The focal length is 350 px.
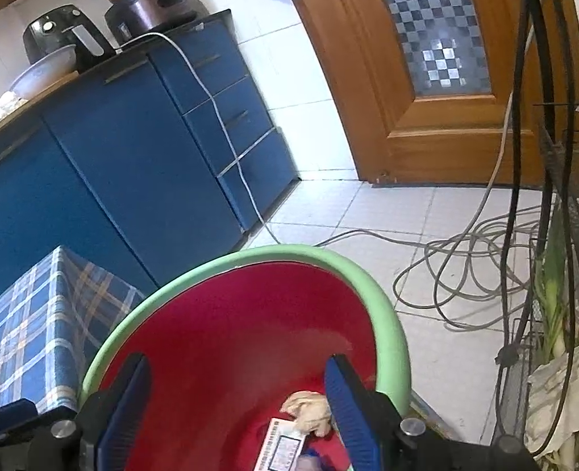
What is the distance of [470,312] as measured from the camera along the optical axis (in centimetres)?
74.3

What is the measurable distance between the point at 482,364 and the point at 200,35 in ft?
4.048

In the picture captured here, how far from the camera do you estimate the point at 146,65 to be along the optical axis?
87.2cm

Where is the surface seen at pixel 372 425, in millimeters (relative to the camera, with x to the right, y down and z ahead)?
(22, 46, 76)

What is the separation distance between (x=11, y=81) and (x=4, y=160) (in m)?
0.639

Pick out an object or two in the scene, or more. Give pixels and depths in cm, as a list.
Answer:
- white printed card (281, 454): 35.0 cm
- crumpled paper wad (309, 414): 36.5 cm

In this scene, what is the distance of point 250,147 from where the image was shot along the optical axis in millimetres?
1253

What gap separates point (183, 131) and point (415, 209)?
0.776 metres

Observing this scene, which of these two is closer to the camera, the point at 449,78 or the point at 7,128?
the point at 7,128

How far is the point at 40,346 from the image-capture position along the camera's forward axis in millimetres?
254

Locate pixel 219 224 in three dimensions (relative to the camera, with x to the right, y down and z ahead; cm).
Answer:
(-23.4, -3.7, 116.1)

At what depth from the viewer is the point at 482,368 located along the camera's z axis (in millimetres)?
625

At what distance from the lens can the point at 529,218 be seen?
88.4 centimetres

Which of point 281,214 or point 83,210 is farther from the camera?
point 281,214

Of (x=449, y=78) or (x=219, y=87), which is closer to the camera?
(x=449, y=78)

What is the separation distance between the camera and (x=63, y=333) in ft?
0.874

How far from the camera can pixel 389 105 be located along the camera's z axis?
102.9 cm

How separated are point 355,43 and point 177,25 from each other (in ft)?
1.880
